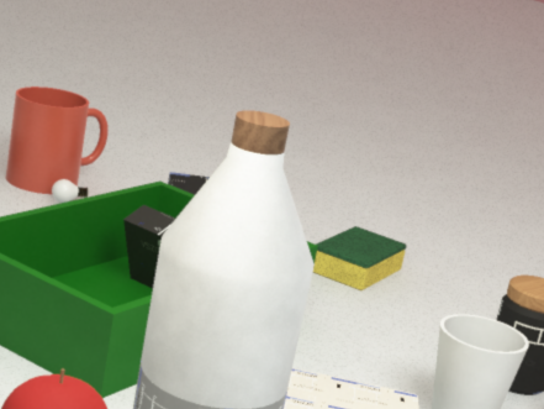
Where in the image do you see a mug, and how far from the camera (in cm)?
[49,137], 145.1 cm

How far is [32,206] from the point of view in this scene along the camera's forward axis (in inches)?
56.06

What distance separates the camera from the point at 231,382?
0.713 meters

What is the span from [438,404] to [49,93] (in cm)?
65.1

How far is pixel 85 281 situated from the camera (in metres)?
1.246

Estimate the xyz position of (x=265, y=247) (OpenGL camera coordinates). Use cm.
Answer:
(-0.3, -2.3, -70.0)

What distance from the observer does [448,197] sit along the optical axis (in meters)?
1.766

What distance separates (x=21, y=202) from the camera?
1.432 meters

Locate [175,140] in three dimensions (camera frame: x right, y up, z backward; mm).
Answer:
(-132, 88, -1782)

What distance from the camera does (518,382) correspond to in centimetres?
118.3

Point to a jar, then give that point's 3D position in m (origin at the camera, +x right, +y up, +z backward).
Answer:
[540,325], at (0.241, -0.109, -1.165)

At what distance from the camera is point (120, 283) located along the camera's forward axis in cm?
125.7

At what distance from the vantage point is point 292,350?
73.7 centimetres
